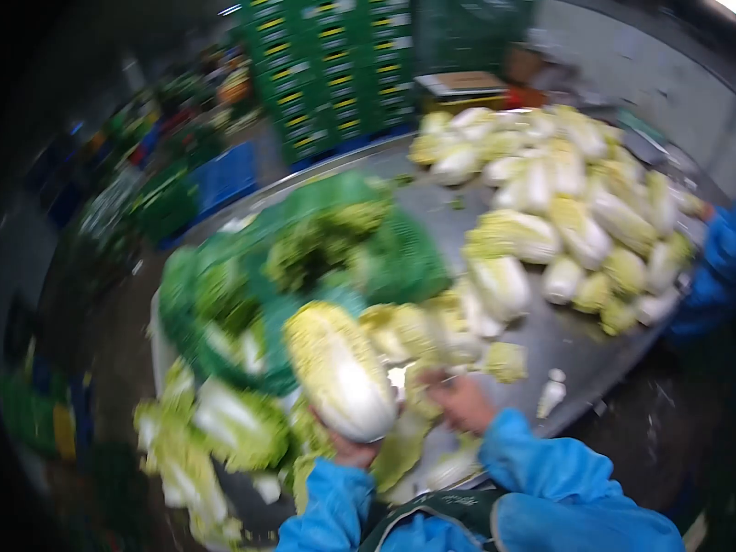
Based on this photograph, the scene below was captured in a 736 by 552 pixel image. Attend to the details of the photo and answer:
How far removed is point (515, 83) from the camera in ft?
5.485

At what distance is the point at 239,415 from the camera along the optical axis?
551 mm

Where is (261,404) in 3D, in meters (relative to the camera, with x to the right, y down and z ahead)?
(-0.253, 0.290, 0.568)

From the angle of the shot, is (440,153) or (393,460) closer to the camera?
(393,460)

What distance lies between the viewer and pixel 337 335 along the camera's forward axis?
0.377 metres

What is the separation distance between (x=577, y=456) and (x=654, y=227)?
586mm

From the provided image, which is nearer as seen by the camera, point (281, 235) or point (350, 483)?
point (350, 483)

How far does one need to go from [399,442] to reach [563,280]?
537mm

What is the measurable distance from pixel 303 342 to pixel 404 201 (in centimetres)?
62.1

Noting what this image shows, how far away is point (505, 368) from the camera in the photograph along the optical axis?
53.9 centimetres

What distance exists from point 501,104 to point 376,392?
6.599ft

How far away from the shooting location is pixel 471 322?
59.9cm

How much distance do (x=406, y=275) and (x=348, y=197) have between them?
0.843 ft

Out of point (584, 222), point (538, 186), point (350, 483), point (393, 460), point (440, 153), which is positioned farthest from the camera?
point (440, 153)

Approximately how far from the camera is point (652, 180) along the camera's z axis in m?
0.415

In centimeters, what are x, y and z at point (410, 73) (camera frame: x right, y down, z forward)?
(25.7, -150.4, 167.9)

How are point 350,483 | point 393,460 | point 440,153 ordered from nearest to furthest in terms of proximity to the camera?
point 350,483
point 393,460
point 440,153

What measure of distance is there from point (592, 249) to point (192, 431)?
1.084 meters

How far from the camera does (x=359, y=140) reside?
2157 mm

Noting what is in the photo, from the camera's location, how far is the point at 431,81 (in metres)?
1.642

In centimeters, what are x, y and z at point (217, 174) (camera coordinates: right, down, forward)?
(-138.2, -89.2, 215.7)

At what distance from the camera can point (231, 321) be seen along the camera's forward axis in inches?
27.57

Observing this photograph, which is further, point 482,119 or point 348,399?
point 482,119
